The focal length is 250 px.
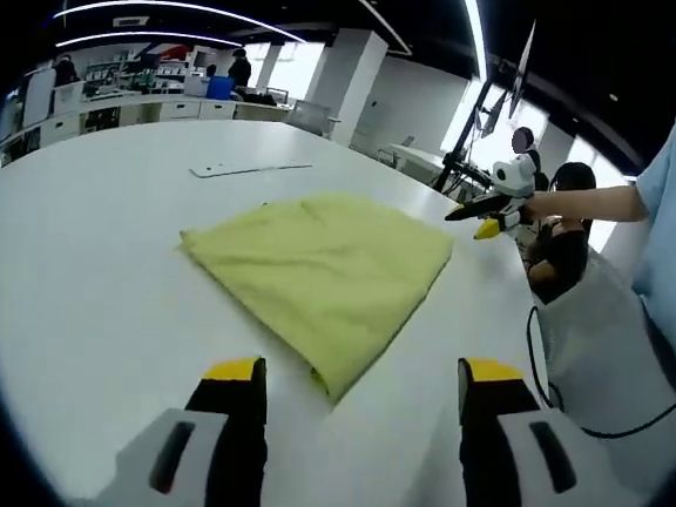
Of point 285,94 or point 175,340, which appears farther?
point 285,94

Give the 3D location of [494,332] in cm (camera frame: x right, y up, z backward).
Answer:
(18.6, -9.6, -24.3)

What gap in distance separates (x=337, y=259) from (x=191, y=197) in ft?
0.70

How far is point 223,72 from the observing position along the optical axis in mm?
4370

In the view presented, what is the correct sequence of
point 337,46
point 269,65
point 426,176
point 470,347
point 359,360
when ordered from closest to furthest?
point 359,360 < point 470,347 < point 426,176 < point 337,46 < point 269,65

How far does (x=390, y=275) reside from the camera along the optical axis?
276 mm

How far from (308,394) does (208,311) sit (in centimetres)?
9.4

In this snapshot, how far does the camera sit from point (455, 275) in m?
0.33

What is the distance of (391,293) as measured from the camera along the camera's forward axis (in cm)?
24.8

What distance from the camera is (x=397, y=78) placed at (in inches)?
163.82

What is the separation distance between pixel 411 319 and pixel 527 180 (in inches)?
13.57

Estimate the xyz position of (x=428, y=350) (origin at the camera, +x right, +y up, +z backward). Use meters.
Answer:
(0.080, -0.086, -0.198)

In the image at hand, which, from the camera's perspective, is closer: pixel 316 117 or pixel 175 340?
pixel 175 340

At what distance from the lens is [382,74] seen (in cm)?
427.6

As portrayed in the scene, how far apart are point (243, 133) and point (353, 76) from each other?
154.58 inches

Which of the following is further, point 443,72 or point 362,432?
point 443,72

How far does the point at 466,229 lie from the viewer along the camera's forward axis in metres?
0.55

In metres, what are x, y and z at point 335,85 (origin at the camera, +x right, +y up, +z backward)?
(-0.118, 3.023, -3.710)

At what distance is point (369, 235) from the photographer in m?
0.34

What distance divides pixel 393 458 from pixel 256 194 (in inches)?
14.01

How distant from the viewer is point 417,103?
4175mm

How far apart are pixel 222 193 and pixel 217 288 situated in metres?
0.19

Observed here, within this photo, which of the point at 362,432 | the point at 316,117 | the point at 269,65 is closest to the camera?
the point at 362,432
